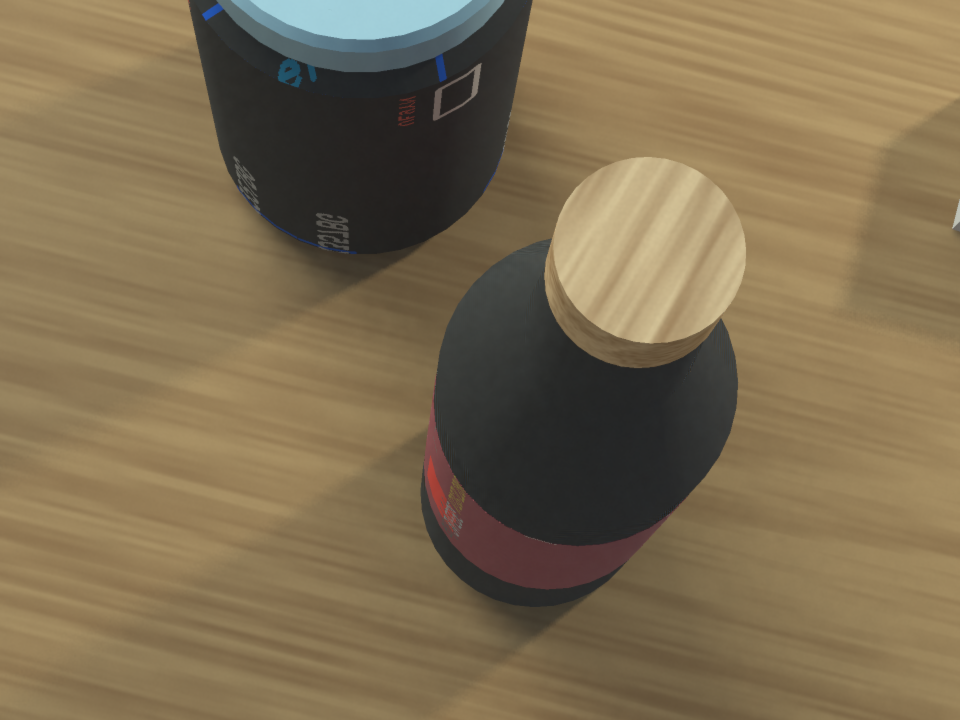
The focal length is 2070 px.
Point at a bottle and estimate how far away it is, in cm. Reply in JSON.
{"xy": [585, 386], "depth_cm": 35.3}
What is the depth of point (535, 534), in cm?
42.1
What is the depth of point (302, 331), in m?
0.552
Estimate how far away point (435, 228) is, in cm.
54.7
